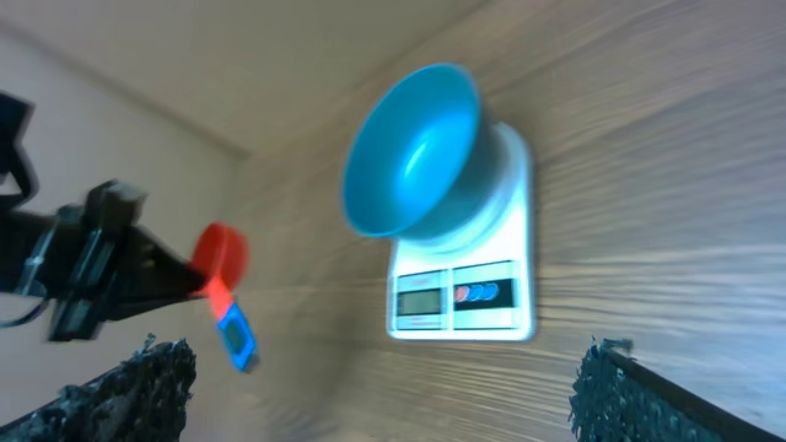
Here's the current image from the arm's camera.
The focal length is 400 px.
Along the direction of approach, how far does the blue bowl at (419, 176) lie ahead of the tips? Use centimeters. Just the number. 33.4
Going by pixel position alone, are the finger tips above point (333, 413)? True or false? true
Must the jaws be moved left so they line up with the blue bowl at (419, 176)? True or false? false
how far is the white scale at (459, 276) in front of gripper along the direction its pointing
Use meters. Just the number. 0.235
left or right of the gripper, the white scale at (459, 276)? right
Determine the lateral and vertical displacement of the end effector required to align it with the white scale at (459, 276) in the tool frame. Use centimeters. right 6.2; down 12.6
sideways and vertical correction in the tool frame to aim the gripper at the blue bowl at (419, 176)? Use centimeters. right 2.9; down 6.4
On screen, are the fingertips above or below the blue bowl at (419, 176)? below
